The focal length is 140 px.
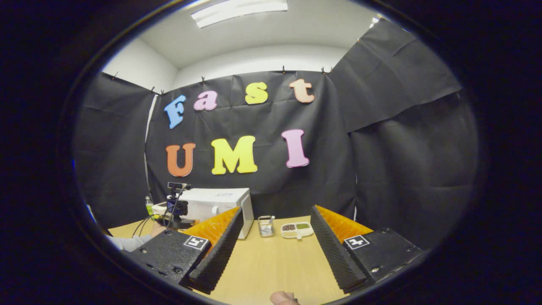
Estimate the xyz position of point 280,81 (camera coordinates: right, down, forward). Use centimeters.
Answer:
(8.0, -77.8, 108.4)

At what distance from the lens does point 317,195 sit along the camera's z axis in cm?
94.1

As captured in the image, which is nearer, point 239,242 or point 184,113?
point 239,242

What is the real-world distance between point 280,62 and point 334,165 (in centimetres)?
136.4

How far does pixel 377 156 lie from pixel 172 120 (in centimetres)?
173.9

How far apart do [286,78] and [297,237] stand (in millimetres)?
1384

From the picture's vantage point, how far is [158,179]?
3.172 feet

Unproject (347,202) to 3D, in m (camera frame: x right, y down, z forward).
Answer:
(0.600, 0.424, 0.905)

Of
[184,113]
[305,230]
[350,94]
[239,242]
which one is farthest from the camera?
[184,113]

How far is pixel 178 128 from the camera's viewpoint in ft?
3.397

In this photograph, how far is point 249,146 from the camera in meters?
1.018

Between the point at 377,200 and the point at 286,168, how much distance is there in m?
0.712

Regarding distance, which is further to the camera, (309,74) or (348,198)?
(309,74)

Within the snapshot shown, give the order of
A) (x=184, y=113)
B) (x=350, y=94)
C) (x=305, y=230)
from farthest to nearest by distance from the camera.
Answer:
(x=184, y=113) > (x=350, y=94) > (x=305, y=230)

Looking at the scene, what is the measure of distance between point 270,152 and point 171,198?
0.743 m

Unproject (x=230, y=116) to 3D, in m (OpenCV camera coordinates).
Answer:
(-0.336, -0.372, 1.061)

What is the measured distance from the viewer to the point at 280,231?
0.659 meters

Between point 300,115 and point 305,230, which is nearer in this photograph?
point 305,230

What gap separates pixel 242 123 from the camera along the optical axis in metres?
1.050

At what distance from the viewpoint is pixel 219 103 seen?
1.068 m

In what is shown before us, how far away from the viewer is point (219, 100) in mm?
1070

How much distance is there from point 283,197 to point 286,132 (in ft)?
1.782

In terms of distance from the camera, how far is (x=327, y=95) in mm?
1005
